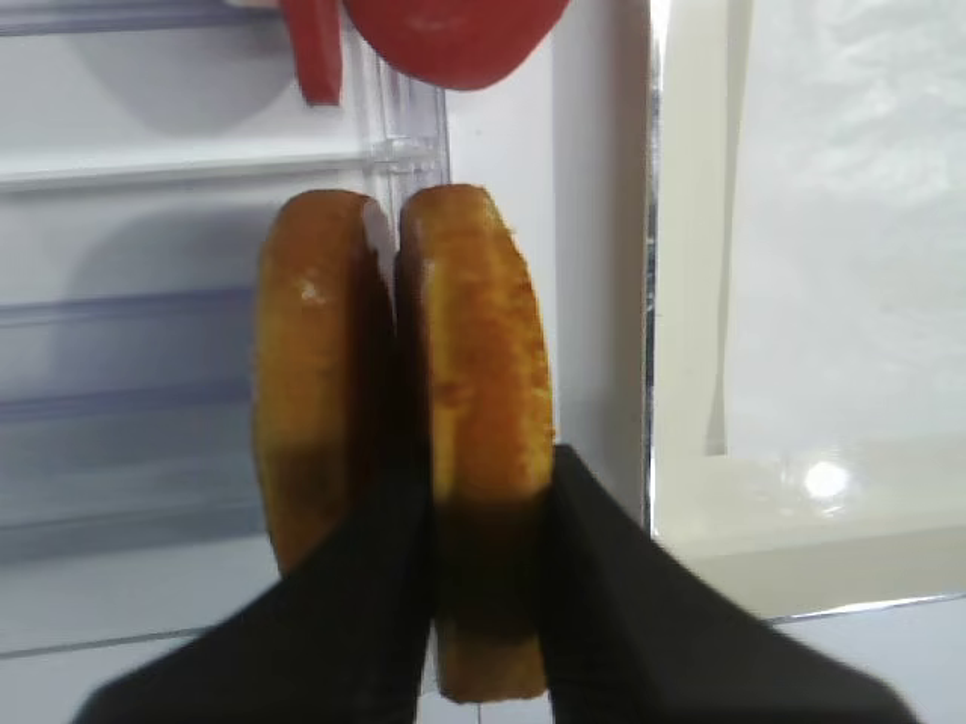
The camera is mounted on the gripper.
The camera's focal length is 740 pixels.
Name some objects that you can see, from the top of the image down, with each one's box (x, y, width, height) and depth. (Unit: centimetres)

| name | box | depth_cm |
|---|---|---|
| white paper sheet | [724, 0, 242, 456] | 24.1 |
| red plastic object | [346, 0, 223, 90] | 16.2 |
| red plastic object | [281, 0, 62, 106] | 13.9 |
| beige tray | [651, 0, 315, 617] | 26.5 |
| orange bread roll | [395, 186, 159, 515] | 10.5 |
| orange bread roll | [254, 190, 141, 383] | 10.7 |

